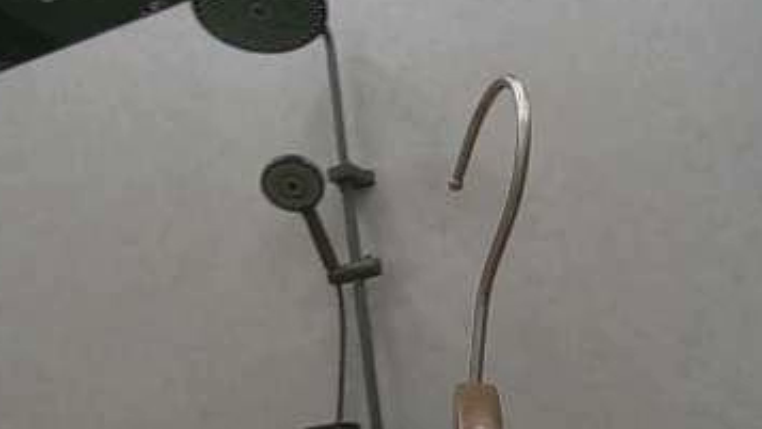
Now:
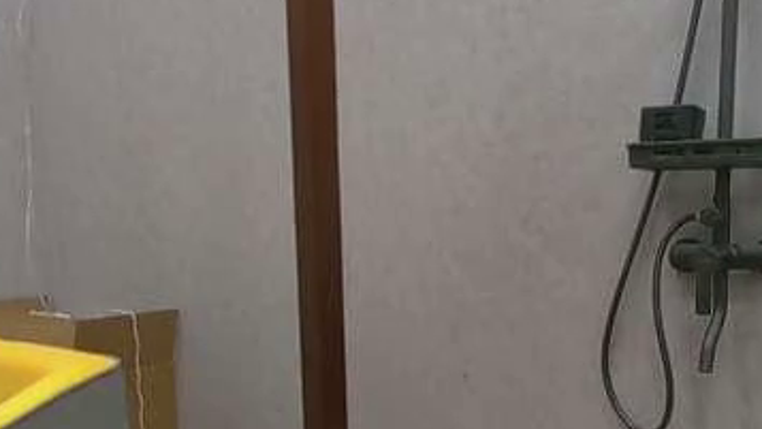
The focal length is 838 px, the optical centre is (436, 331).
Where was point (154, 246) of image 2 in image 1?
out of view
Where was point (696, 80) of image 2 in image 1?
[351, 398]
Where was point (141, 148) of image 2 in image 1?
out of view
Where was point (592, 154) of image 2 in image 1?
out of view
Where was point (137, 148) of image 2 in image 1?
out of view
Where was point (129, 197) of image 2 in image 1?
out of view
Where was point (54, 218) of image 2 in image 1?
out of view
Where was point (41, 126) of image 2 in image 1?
out of view
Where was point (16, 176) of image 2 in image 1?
out of view
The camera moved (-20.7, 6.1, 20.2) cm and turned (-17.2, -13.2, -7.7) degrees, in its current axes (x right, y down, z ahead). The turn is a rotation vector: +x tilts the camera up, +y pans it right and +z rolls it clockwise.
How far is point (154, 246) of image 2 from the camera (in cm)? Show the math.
In image 1: out of view, so can't triangulate
Depth by eye: about 223.8 cm
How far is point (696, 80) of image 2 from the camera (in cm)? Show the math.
In image 1: (351, 398)
Lens distortion: small
Without the rotation = (351, 398) rotated by (17.2, 13.2, 7.7) degrees = (555, 144)
Shift in x = 555 - 696 = -141 px
Pixels from centre = 555 - 436 = 119 px
Depth = (focal length * move right - pixels from centre * move ahead) / shift = (838 * (-20.7) - 119 * 20.2) / (-141) = (-17346.6 - 2403.8) / (-141) = -19750.4 / (-141) = 140.1 cm
